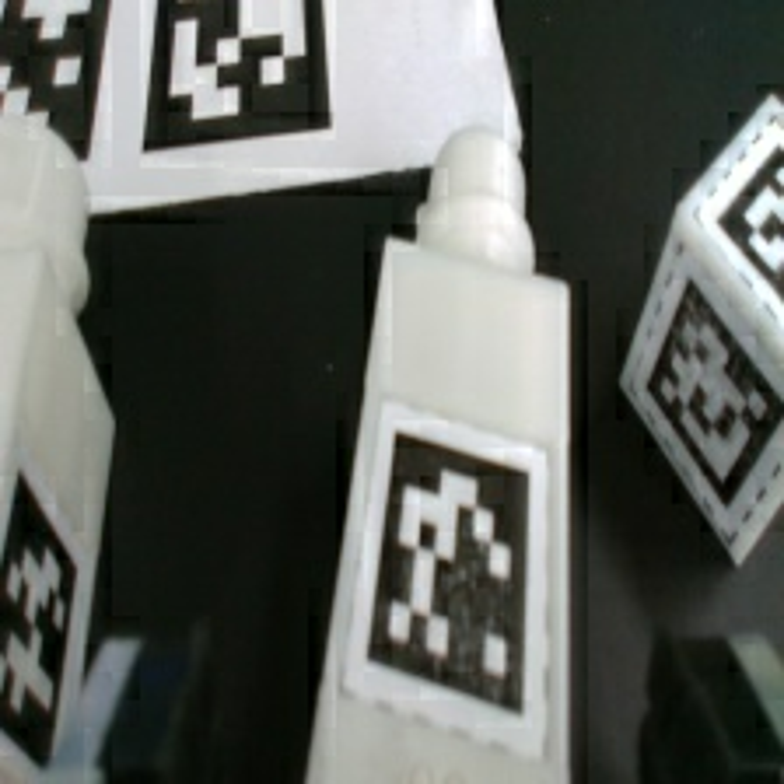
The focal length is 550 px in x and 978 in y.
For the square tag at x=449, y=628, the width is 2.5 cm.
The z-distance from the camera to the square tag at x=449, y=628 is 7.1 cm.
